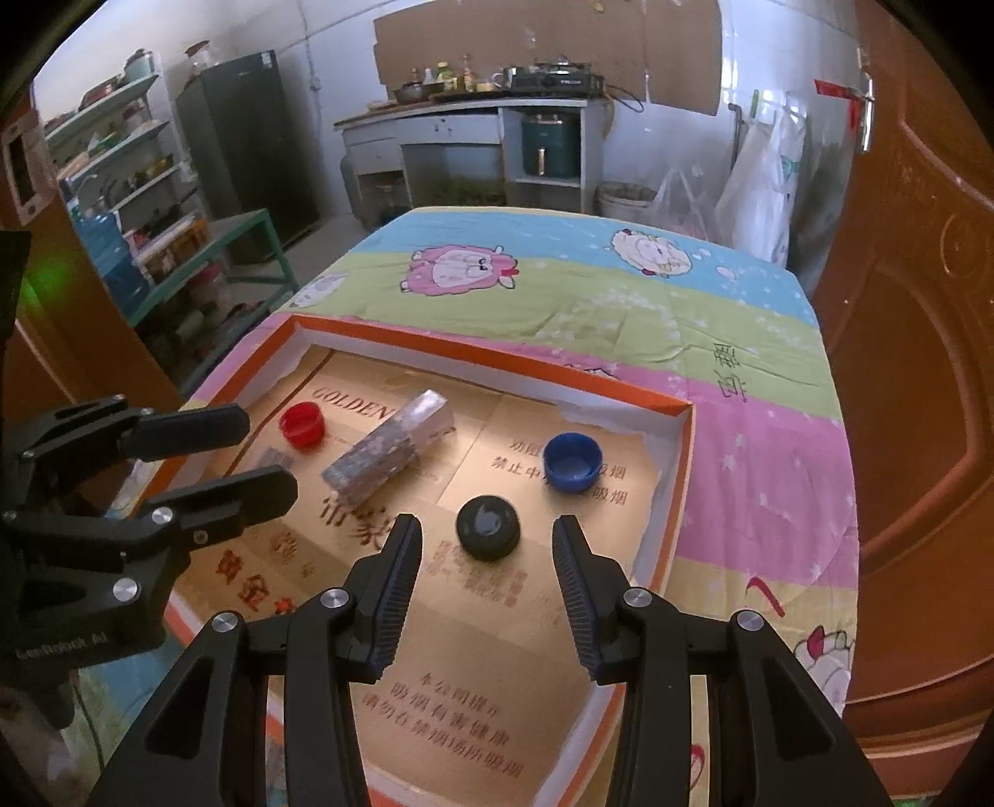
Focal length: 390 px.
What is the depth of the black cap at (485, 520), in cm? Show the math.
Real size ~ 3.0 cm
Opposite edges: (478, 497), (498, 559)
Apparent size = sqrt((498 - 478)**2 + (559 - 497)**2) = 65 px
Distance from the camera = focal length * real size / apparent size = 390 * 3.0 / 65 = 18.0 cm
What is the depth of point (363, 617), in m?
0.072
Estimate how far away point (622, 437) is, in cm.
20.4
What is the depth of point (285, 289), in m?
1.436
